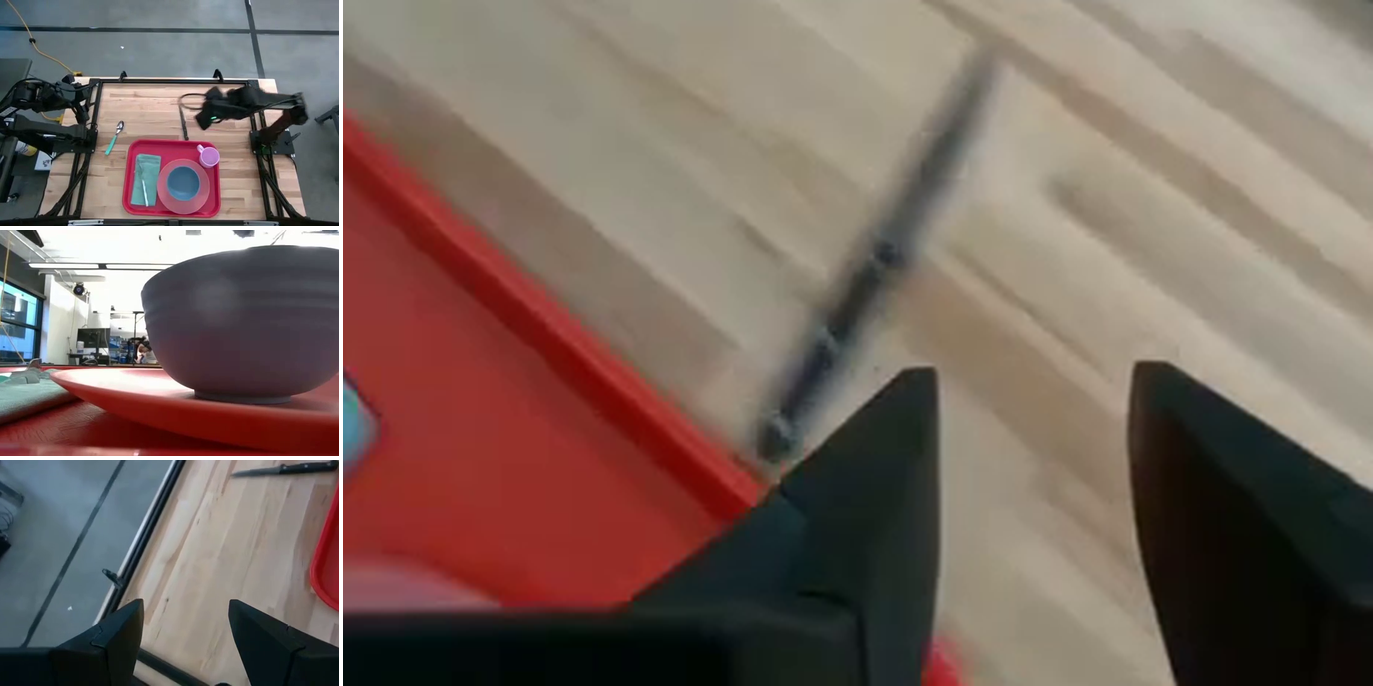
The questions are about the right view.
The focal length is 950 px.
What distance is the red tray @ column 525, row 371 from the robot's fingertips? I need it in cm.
~35.1 cm

